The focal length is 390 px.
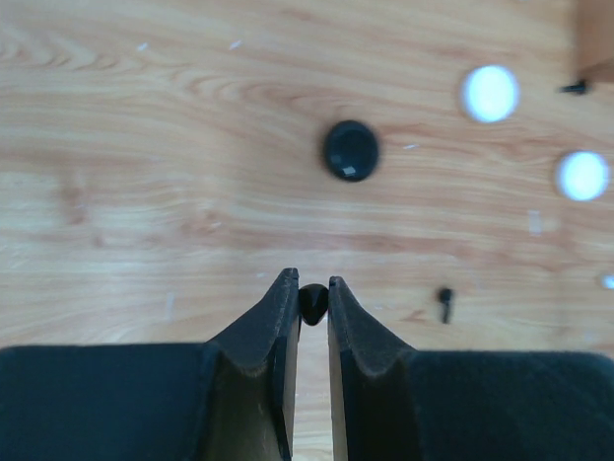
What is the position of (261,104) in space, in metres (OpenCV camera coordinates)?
(-0.035, -0.097, 0.297)

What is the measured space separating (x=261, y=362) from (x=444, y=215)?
312 millimetres

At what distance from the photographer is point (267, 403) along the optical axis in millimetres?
65

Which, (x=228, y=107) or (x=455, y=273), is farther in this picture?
(x=455, y=273)

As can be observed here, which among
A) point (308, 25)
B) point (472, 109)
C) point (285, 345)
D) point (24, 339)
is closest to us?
point (285, 345)

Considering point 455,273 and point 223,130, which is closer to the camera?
point 223,130

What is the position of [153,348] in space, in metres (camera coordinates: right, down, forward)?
(-0.014, 0.011, 0.035)

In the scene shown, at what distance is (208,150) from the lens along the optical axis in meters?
0.287

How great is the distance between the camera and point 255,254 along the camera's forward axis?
299 millimetres

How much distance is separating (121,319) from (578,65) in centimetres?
47.6

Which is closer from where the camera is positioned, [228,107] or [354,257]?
[228,107]

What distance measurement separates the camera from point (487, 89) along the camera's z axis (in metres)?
0.333

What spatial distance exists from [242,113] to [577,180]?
326mm

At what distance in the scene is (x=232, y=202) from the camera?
0.293 m

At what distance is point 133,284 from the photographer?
27.4cm

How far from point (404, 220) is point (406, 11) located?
0.592ft

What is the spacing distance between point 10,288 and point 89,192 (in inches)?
3.12

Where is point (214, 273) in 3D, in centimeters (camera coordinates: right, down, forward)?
(-6.9, 3.3, 29.0)

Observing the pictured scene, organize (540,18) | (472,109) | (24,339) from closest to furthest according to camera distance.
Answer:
1. (24,339)
2. (472,109)
3. (540,18)

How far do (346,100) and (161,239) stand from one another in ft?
0.597

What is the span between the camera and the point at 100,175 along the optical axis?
26.6cm

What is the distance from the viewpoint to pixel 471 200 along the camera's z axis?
35.4 centimetres

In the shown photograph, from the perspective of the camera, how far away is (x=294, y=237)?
307mm
